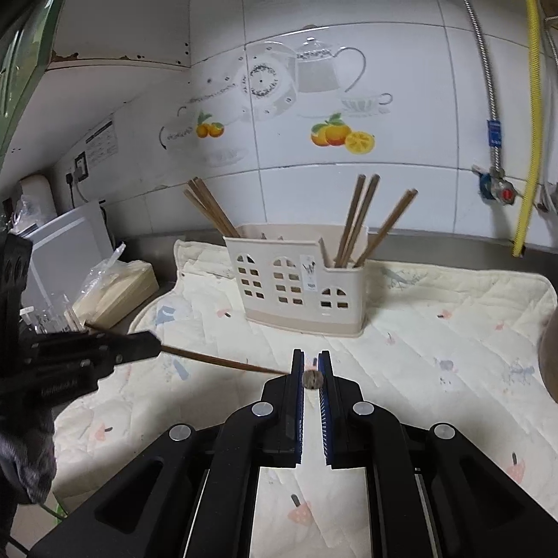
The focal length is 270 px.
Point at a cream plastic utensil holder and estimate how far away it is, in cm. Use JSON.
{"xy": [287, 280], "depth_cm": 34.7}
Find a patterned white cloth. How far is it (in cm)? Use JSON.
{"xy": [447, 344], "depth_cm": 32.9}
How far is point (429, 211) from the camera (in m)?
0.38
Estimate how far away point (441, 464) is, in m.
0.05
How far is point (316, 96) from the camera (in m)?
0.33
